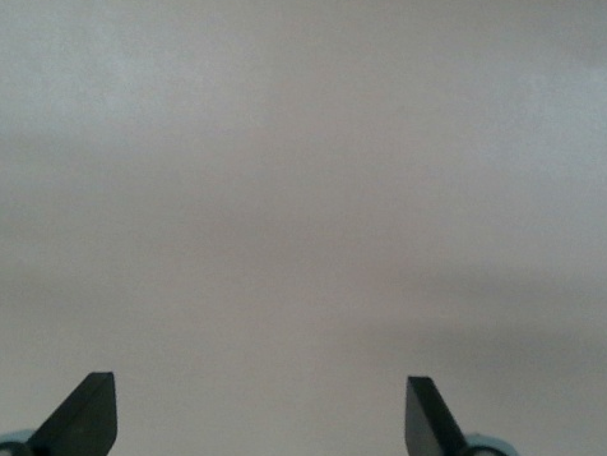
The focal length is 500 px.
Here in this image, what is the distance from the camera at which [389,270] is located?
0.583m

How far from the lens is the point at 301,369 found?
0.602 metres

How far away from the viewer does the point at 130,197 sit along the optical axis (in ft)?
1.875

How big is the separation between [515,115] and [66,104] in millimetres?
513

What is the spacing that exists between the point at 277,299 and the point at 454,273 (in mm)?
211

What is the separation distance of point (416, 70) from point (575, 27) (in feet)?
0.604

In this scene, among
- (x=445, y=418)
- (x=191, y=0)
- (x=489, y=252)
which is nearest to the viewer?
(x=445, y=418)

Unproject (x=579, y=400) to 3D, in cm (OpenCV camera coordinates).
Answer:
(33.5, 20.9, 60.6)

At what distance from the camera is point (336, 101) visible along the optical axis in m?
0.554

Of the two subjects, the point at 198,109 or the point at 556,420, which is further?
the point at 556,420

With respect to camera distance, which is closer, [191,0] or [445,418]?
[445,418]

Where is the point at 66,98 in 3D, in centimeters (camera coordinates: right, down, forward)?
(-27.1, -14.8, 55.5)

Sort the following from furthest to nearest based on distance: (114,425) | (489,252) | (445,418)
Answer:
(489,252) → (114,425) → (445,418)

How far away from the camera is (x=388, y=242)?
1.898ft

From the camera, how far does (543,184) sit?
0.568m

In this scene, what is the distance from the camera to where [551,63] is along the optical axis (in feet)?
1.795

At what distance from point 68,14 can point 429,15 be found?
0.406 metres

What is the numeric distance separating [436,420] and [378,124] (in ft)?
1.538

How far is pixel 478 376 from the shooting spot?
0.602 meters

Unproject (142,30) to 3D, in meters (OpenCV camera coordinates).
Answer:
(-0.182, -0.223, 0.543)

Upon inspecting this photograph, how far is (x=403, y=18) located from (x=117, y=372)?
534 mm

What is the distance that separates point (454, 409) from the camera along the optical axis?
23.94 inches
